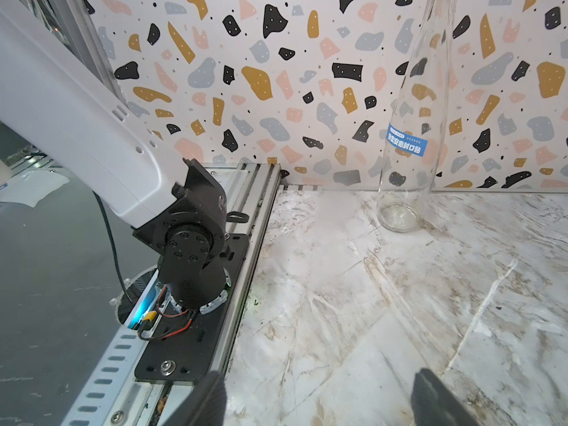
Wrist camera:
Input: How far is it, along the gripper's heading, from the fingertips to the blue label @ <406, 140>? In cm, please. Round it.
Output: Roughly 29 centimeters ahead of the tips.
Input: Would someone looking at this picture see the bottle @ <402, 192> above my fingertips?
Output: Yes.
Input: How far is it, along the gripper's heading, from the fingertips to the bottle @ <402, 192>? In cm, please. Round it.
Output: Roughly 30 centimeters ahead of the tips.
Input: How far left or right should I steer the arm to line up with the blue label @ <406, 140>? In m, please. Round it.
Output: About 0.10 meters right.
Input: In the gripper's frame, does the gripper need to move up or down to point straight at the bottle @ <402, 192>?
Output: Shift down.
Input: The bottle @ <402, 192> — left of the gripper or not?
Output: No
